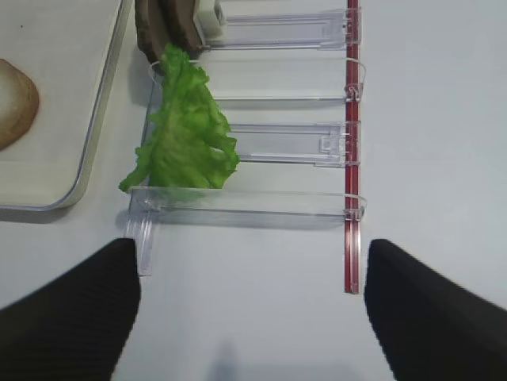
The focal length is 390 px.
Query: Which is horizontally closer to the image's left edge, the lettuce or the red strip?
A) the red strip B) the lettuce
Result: B)
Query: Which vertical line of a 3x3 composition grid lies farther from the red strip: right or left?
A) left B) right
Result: A)
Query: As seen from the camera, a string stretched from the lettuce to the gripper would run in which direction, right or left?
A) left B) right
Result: B)
